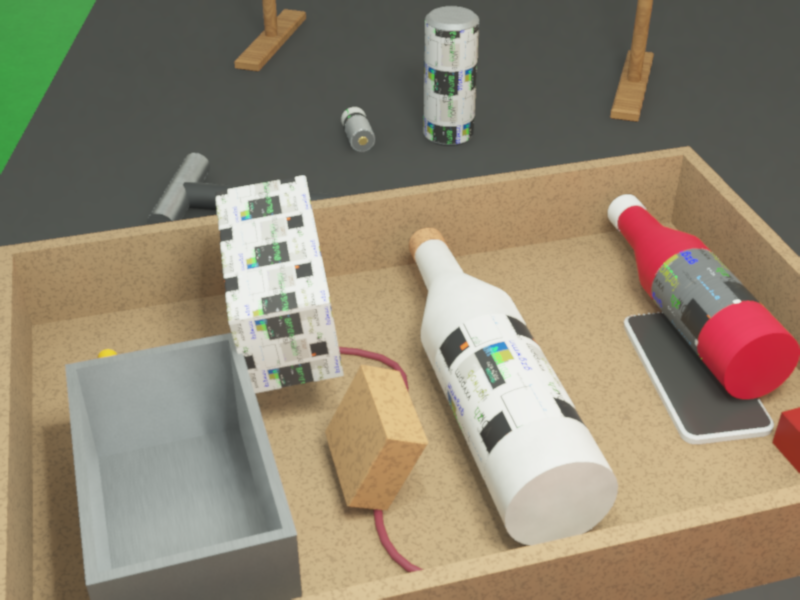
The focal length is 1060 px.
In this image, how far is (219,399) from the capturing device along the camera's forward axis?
2.459 ft

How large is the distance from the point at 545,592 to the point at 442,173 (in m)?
0.546

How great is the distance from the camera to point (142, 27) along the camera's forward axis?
1350mm

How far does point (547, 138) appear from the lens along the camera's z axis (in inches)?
44.20

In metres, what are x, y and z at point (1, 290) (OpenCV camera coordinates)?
(-0.296, -0.007, 0.787)

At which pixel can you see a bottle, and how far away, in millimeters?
(510, 404), 689 millimeters

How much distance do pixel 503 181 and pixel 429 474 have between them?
0.952 ft

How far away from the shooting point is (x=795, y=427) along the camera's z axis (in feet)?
2.398

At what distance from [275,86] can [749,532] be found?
30.95 inches

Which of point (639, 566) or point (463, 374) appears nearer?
point (639, 566)

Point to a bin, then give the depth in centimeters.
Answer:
(178, 478), 73.2 centimeters

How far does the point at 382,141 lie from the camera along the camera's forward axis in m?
1.117

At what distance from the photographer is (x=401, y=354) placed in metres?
0.840

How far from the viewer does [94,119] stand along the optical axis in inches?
45.50

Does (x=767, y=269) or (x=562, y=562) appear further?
(x=767, y=269)

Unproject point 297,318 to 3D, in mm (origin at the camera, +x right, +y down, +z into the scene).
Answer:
(-67, 12, 696)

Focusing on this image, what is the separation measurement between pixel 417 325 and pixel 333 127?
353 millimetres

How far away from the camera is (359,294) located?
2.961 feet

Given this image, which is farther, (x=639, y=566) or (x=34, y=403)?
(x=34, y=403)
